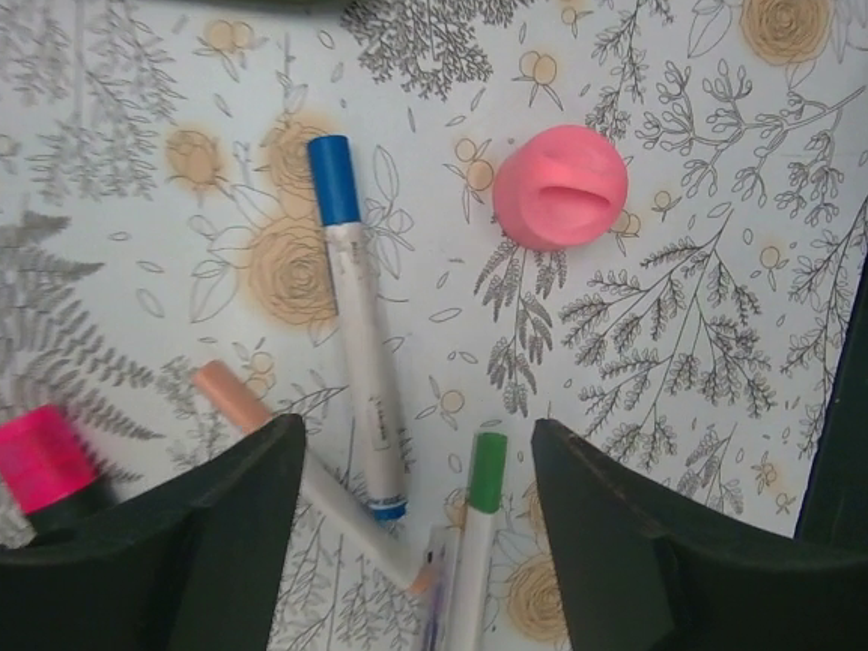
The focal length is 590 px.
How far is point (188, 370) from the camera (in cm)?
22.3
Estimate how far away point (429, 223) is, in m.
0.23
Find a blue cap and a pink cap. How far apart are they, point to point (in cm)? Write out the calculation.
Blue cap: pixel (330, 154), depth ≈ 20.6 cm
Pink cap: pixel (560, 191), depth ≈ 20.1 cm
Offset across the image ≈ 8.1 cm
Depth offset = 20.6 - 20.1 = 0.5 cm
Distance = √(offset across the image² + depth offset²) = √(8.1² + 0.5²) = 8.1 cm
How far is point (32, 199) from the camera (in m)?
0.21
